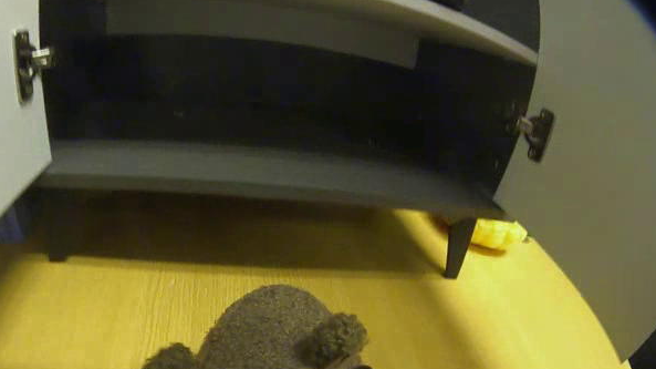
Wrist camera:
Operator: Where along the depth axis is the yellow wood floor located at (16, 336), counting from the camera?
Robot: 18.2 cm
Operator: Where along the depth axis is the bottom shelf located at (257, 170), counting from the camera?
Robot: 30.0 cm
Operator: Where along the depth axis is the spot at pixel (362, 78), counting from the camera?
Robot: 55.5 cm
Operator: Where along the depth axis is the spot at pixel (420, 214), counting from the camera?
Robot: 57.0 cm
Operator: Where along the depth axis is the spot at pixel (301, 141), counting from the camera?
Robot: 39.4 cm
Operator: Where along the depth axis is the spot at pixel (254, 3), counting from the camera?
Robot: 46.1 cm
